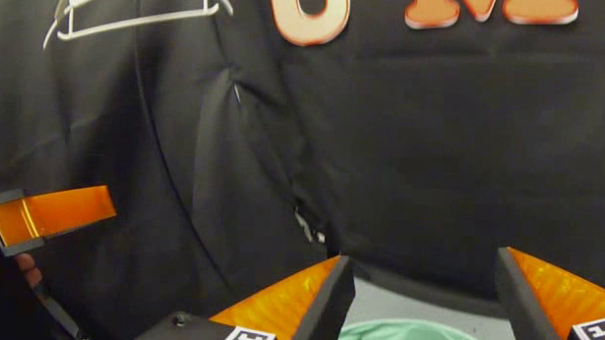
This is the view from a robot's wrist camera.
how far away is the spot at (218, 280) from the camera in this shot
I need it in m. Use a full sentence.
The spot at (218, 280) sits 1.188 m from the camera.
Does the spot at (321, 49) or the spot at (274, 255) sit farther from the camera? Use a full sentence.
Of the spot at (321, 49) and the spot at (274, 255), the more remote from the camera is the spot at (274, 255).
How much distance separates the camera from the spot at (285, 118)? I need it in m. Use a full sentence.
The photo places the spot at (285, 118) at a depth of 1.100 m.
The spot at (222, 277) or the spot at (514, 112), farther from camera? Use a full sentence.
Between the spot at (514, 112) and the spot at (222, 277), the one that lies farther from the camera is the spot at (222, 277).
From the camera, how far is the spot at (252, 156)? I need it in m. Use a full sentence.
The spot at (252, 156) lies at roughly 1.190 m from the camera.
